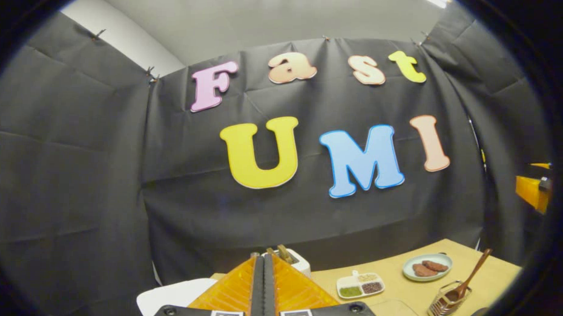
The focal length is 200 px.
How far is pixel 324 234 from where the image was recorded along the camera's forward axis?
753 millimetres

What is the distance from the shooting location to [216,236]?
0.80 meters

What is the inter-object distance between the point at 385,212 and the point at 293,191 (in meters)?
0.43

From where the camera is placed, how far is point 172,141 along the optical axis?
0.94m

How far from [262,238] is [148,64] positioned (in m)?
2.47

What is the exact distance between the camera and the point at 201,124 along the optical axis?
939mm

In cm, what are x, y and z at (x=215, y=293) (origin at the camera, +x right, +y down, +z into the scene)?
(-3.5, 8.5, 7.7)

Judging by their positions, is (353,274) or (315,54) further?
(315,54)

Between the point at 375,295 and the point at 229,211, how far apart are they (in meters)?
0.71

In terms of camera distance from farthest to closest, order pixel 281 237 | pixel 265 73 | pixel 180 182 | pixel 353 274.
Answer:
pixel 265 73 > pixel 180 182 > pixel 281 237 > pixel 353 274

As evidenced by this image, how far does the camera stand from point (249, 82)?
3.205 ft

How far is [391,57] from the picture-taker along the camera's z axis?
0.90 meters

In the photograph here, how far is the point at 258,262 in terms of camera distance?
12.2 centimetres

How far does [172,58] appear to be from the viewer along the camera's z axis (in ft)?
7.31

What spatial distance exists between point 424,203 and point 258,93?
3.335 ft

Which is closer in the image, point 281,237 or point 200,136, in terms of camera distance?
point 281,237

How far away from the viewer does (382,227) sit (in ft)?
2.34

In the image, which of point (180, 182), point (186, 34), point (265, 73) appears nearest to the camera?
point (180, 182)

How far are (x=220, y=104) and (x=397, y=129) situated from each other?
2.964ft

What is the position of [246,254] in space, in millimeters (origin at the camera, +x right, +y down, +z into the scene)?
(-155, 505, 775)

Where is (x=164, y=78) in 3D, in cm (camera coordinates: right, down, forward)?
(-82.9, -69.1, 112.1)

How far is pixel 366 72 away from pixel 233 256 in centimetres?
127.8
